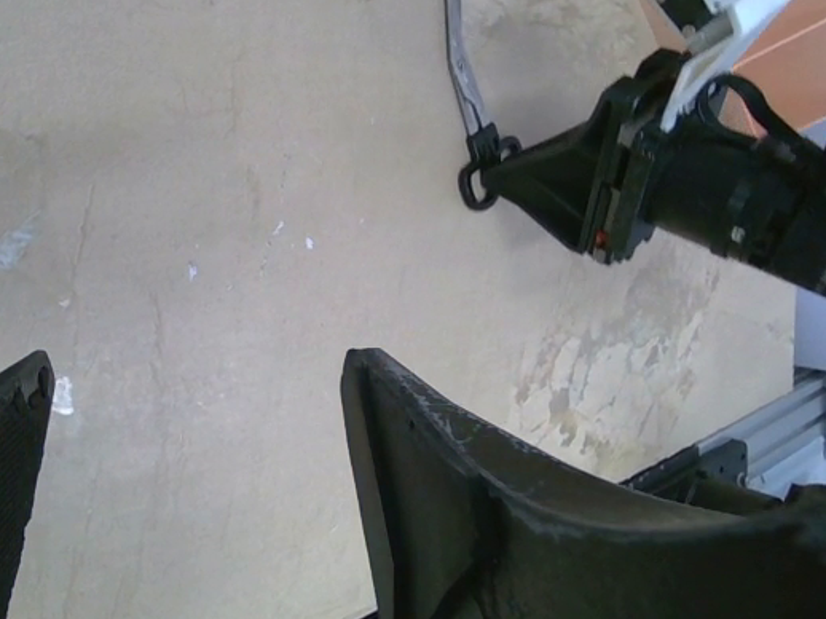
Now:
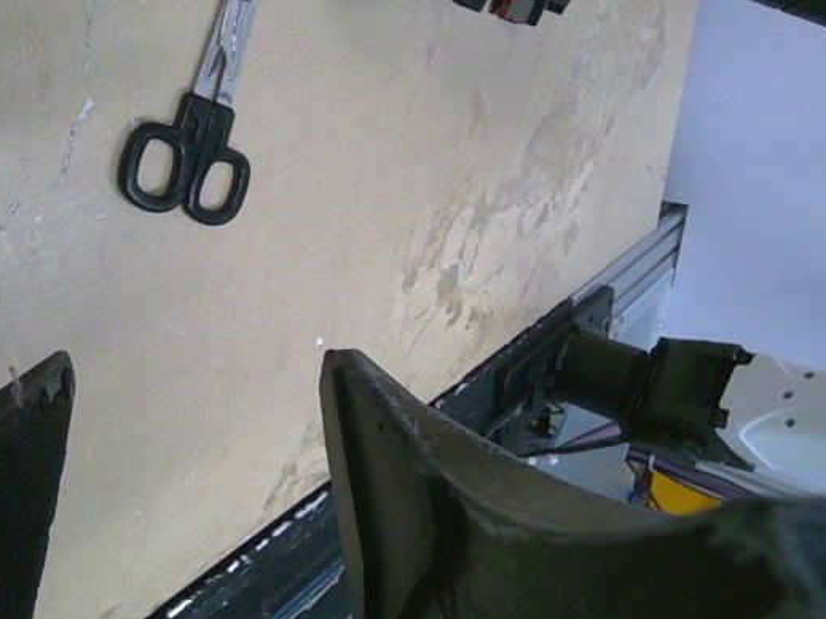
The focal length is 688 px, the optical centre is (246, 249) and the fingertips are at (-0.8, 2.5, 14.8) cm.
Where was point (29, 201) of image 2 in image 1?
[239, 285]
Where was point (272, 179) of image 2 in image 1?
[403, 291]
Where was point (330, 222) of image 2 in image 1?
[450, 332]
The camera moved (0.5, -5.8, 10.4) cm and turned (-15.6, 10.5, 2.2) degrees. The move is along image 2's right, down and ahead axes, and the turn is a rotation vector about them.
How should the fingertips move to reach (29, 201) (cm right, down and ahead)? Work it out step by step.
Match in image 1: (239, 285)
Lens distortion: small
Corrected for the turn = (239, 285) rotated by (15.6, -10.5, -2.2) degrees = (107, 96)
Parallax in y = 96 − 201 = -105 px
Pixels from centre = 96 − 249 = -153 px
Depth = (focal length × move down − pixels from centre × move ahead) / parallax = (688 × (-5.8) − (-153) × 10.4) / (-105) = (-3990.4 − (-1591.2)) / (-105) = -2399.2 / (-105) = 22.8 cm
Right of the camera = (x − centre x) × depth / focal length = (29 − 246) × 22.8 / 688 = -7.2 cm
Down from the camera = (y − centre y) × depth / focal length = (201 − 249) × 22.8 / 688 = -1.6 cm
Offset = (right, down, depth) − fingertips = (-7.2, -1.6, 22.8) − (-0.8, 2.5, 14.8) = (-6.4, -4.1, 8.0) cm
Between the fingers? no
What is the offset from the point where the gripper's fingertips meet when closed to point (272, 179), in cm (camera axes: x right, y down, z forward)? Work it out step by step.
Match in image 1: (403, 291)
Lens distortion: small
Corrected for the turn = (403, 291) rotated by (15.6, -10.5, -2.2) degrees = (273, 99)
Parallax in y = 99 − 179 = -80 px
Pixels from centre = 99 − 249 = -150 px
Depth = (focal length × move down − pixels from centre × move ahead) / parallax = (688 × (-5.8) − (-150) × 10.4) / (-80) = (-3990.4 − (-1560)) / (-80) = -2430.4 / (-80) = 30.4 cm
Right of the camera = (x − centre x) × depth / focal length = (272 − 246) × 30.4 / 688 = 1.1 cm
Down from the camera = (y − centre y) × depth / focal length = (179 − 249) × 30.4 / 688 = -3.1 cm
Offset = (right, down, depth) − fingertips = (1.1, -3.1, 30.4) − (-0.8, 2.5, 14.8) = (1.9, -5.6, 15.6) cm
Between the fingers? no
